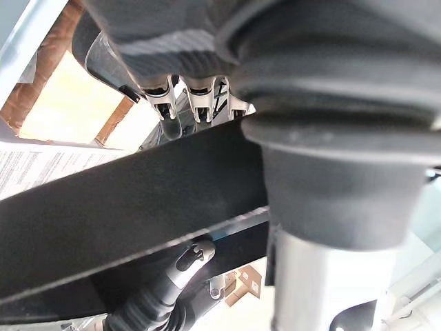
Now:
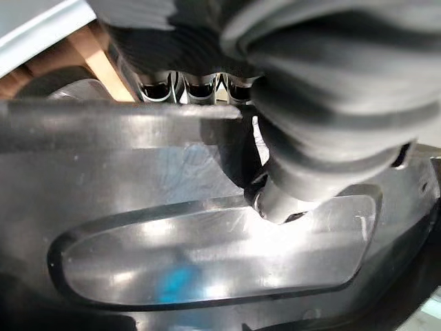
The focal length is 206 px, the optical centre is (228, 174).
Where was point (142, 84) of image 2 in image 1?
on the gripper
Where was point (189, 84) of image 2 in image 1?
on the gripper
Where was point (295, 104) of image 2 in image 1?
on the gripper
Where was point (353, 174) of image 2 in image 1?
moved
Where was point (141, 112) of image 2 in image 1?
moved
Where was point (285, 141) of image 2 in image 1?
on the gripper
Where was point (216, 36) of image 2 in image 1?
on the gripper
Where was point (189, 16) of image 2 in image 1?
on the gripper
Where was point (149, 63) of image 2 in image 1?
on the gripper
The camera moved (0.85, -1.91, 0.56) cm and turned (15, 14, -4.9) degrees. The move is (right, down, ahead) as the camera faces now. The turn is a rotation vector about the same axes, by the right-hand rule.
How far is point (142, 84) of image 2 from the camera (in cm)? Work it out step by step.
Match in image 1: it moves with the camera, so can't triangulate
Depth ≈ 9.5 cm
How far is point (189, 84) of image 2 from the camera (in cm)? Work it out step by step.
Match in image 1: it moves with the camera, so can't triangulate
Depth ≈ 10.1 cm
